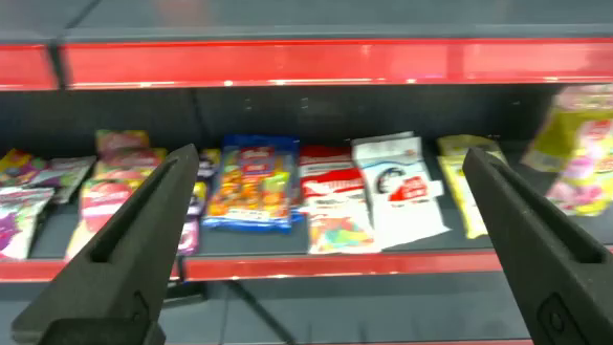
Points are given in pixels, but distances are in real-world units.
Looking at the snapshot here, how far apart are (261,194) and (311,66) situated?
39.1 cm

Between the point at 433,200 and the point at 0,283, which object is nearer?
the point at 433,200

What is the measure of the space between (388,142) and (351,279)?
1.547ft

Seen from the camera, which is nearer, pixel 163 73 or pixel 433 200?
pixel 163 73

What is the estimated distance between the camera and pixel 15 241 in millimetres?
618

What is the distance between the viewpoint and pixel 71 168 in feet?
2.475

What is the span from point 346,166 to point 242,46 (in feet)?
1.467

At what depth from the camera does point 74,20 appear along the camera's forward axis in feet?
1.082

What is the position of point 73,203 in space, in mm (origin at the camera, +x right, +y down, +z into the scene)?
(-476, 64, 700)

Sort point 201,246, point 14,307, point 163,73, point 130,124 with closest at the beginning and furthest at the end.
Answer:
1. point 163,73
2. point 201,246
3. point 130,124
4. point 14,307

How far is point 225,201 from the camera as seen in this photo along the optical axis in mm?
652

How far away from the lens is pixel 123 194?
65.5cm

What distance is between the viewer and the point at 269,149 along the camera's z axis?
0.740m

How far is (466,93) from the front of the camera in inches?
28.49

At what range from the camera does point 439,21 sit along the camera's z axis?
31.7 cm

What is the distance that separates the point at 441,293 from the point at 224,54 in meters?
0.927

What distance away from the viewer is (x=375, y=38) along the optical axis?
11.93 inches

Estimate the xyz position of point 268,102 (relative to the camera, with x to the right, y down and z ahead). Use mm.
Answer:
(-79, -146, 723)

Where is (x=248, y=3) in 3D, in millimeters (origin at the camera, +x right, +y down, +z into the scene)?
(-59, -174, 354)

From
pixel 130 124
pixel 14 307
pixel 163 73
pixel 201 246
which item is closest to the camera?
pixel 163 73

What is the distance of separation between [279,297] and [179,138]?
0.508 metres

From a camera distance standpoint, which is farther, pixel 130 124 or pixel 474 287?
pixel 474 287

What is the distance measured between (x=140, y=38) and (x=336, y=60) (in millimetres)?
175
